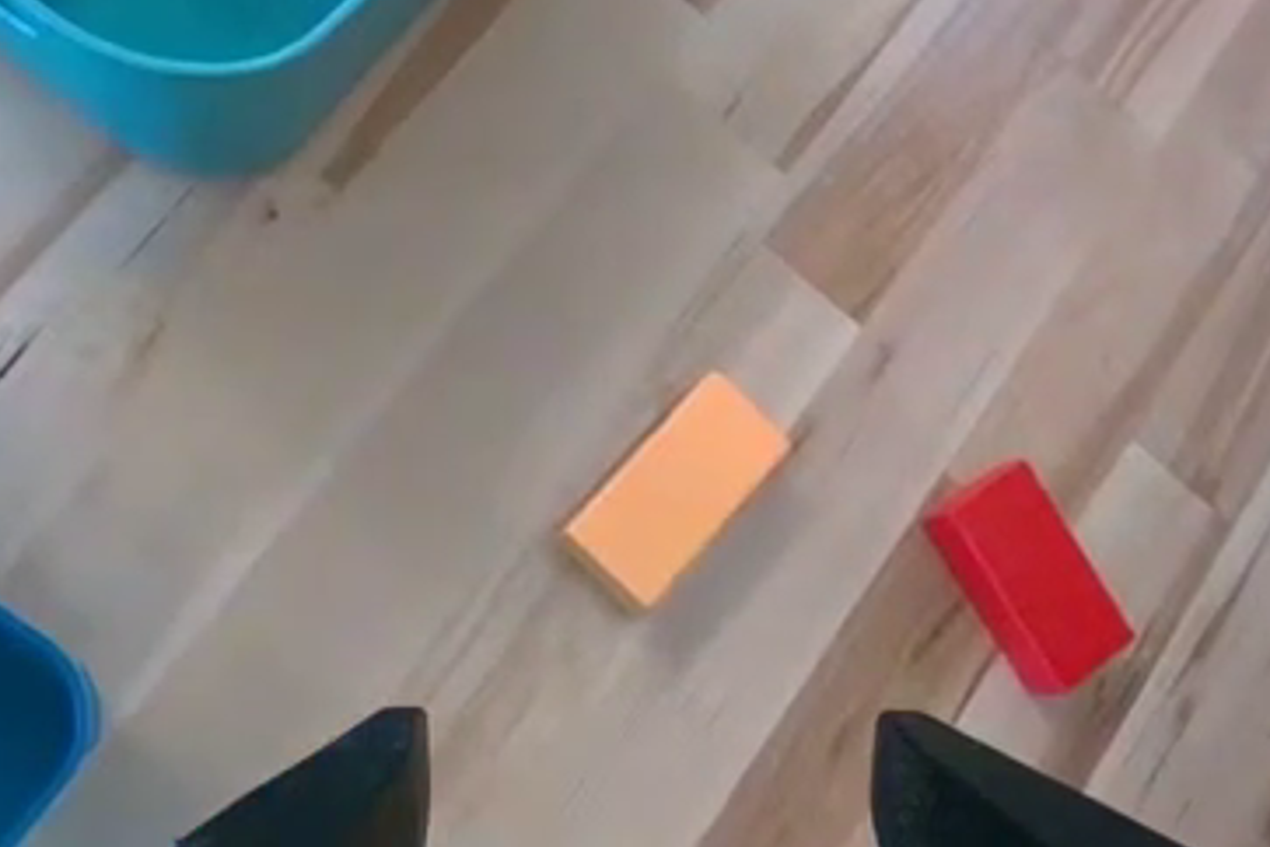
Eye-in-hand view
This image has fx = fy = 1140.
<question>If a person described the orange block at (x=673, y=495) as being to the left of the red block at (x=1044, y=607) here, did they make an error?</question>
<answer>no</answer>
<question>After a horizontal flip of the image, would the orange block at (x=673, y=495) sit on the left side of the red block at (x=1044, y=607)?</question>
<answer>no</answer>
